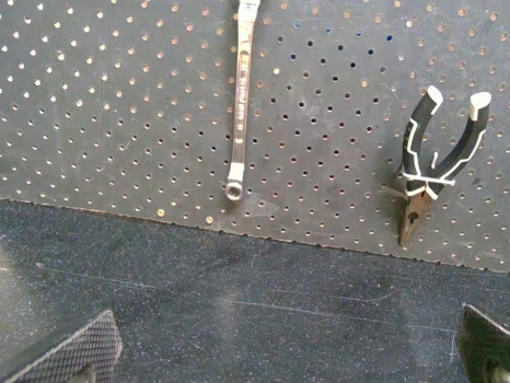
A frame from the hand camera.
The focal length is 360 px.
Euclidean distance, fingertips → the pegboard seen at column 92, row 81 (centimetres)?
32 centimetres
